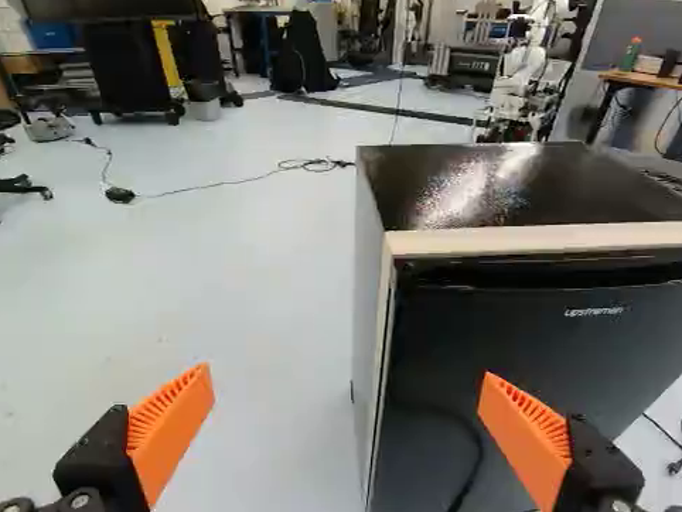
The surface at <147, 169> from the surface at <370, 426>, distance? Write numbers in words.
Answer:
Three hundred three centimetres.
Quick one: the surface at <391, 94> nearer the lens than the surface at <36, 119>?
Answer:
No.
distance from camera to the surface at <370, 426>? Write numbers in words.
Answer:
Sixty-one centimetres.
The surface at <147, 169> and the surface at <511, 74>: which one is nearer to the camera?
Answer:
The surface at <511, 74>.
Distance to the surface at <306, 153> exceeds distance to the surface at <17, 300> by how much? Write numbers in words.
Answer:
One hundred seventy-six centimetres.
